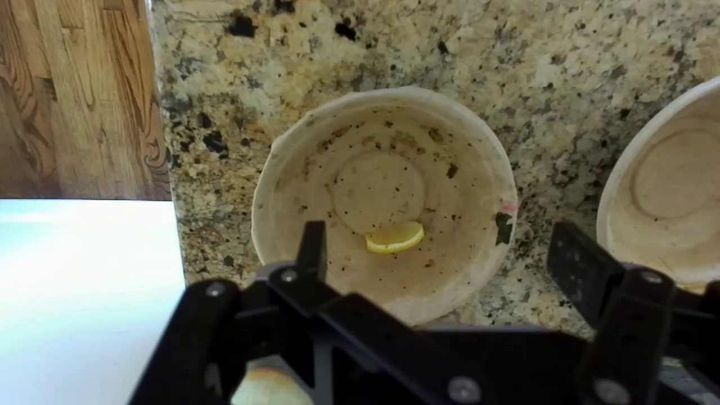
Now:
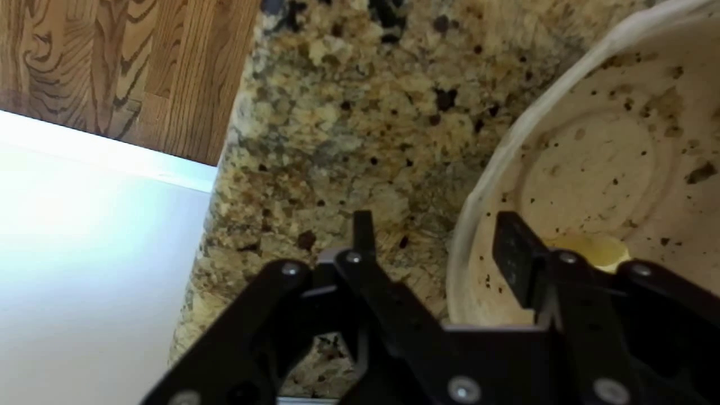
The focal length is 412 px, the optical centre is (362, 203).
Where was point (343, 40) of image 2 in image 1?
[202, 164]
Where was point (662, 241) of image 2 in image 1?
[452, 217]
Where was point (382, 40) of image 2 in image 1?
[220, 158]
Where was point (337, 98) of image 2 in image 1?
[211, 189]
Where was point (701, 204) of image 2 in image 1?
[461, 189]
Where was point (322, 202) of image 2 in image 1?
[227, 240]
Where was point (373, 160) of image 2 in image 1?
[244, 213]
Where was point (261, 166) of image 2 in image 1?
[190, 229]
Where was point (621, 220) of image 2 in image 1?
[418, 210]
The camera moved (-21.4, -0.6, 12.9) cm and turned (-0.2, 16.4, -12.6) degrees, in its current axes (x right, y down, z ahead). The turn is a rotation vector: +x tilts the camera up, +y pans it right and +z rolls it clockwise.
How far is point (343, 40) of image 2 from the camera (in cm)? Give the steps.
Match in image 1: (202, 164)
Lens distortion: small
Corrected for the turn = (202, 164) rotated by (0.2, -16.4, 12.6) degrees = (61, 101)
Disparity in x = 61 − 343 = -282 px
Pixels from centre = 61 − 362 = -301 px
Depth = (focal length × move right − pixels from centre × move ahead) / disparity = (412 × (-21.4) − (-301) × 12.9) / (-282) = (-8816.8 − (-3882.9)) / (-282) = -4933.9 / (-282) = 17.5 cm
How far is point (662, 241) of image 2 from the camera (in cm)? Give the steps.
Match in image 1: (452, 217)
Lens distortion: small
Corrected for the turn = (452, 217) rotated by (0.2, -16.4, 12.6) degrees = (329, 221)
Disparity in x = 329 − 662 = -333 px
Pixels from centre = 329 − 362 = -33 px
Depth = (focal length × move right − pixels from centre × move ahead) / disparity = (412 × (-21.4) − (-33) × 12.9) / (-333) = (-8816.8 − (-425.7)) / (-333) = -8391.1 / (-333) = 25.2 cm
